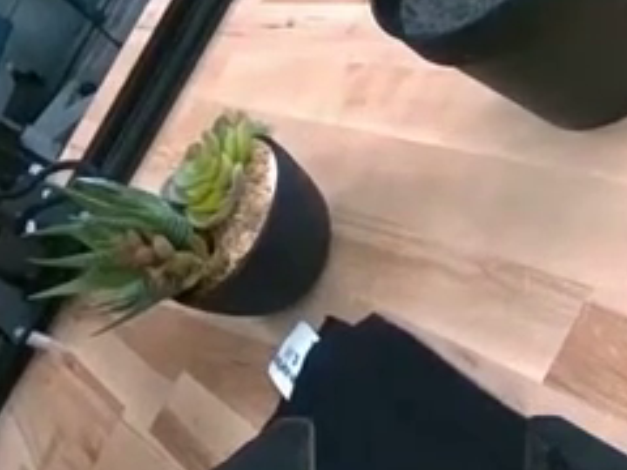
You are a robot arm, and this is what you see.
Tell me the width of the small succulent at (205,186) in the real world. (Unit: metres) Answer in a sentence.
To fit around the small succulent at (205,186), the fingers should spread 0.061 m.

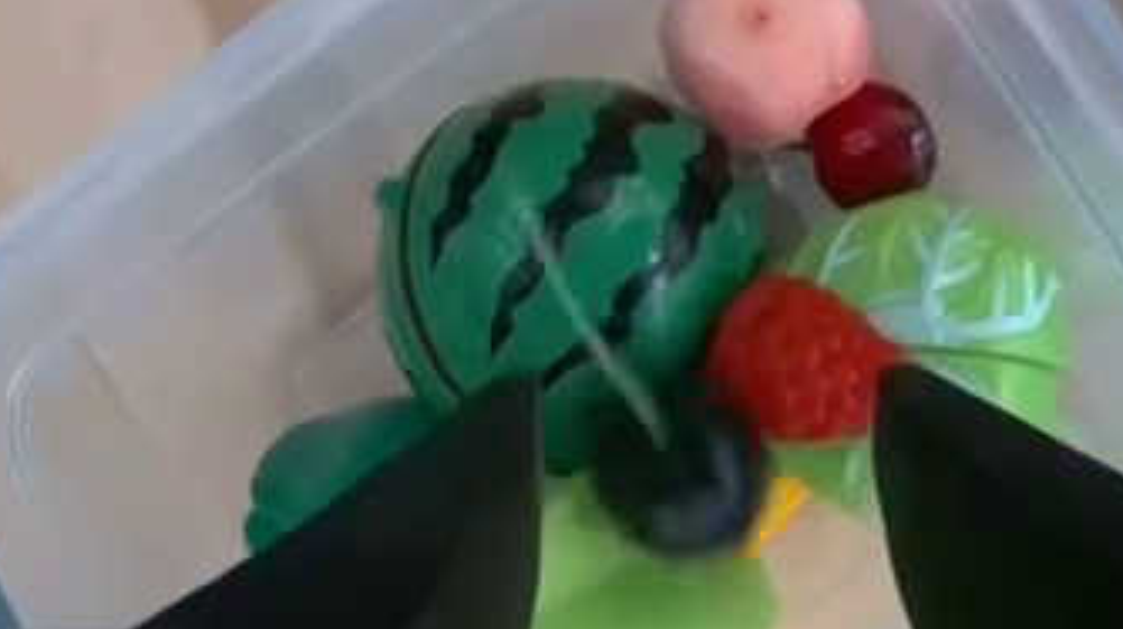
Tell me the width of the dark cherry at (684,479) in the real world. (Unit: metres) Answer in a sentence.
To fit around the dark cherry at (684,479), the fingers should spread 0.024 m.

